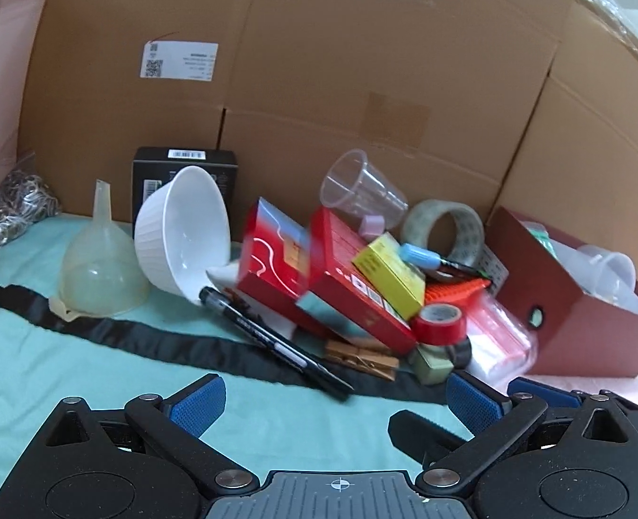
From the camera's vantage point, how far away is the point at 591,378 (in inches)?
12.71

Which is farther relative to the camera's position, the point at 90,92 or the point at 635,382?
the point at 635,382

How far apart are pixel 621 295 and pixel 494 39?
0.40 m

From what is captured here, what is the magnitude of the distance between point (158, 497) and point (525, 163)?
0.47 meters

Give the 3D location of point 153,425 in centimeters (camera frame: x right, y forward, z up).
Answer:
(-4.2, 7.5, -4.0)

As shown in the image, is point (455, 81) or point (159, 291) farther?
point (455, 81)

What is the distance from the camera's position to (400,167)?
380mm

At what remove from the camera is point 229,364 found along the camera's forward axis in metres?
0.24

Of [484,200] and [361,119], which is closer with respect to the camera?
[361,119]

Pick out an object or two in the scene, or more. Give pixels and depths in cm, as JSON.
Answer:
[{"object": "tipped white ribbed ceramic bowl", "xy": [183, 236], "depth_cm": 32.2}, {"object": "dark red cardboard box", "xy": [607, 343], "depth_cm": 28.8}, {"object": "translucent plastic funnel", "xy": [102, 263], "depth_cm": 24.8}, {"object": "black marker pen", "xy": [275, 343], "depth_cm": 25.5}, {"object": "teal-clothed bench", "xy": [39, 372], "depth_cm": 17.8}]

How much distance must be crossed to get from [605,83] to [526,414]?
50.0cm

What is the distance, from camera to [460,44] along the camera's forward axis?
308mm

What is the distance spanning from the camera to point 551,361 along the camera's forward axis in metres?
0.29

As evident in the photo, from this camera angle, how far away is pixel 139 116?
1.060 ft

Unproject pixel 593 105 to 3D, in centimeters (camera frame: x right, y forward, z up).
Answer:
(36.0, 33.4, 21.8)

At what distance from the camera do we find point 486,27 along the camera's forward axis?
0.967ft

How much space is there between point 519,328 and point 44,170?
22.62 inches

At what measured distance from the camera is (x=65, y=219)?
350 mm
